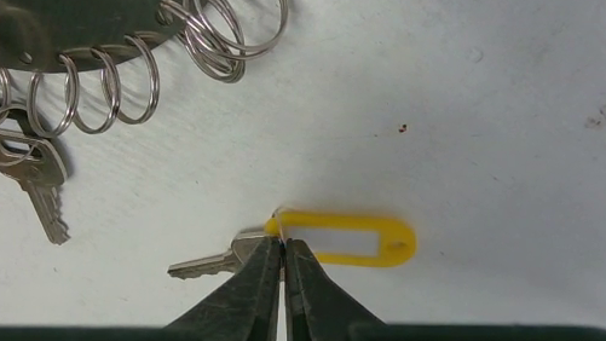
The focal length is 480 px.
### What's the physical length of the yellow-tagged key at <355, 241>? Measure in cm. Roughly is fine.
5 centimetres

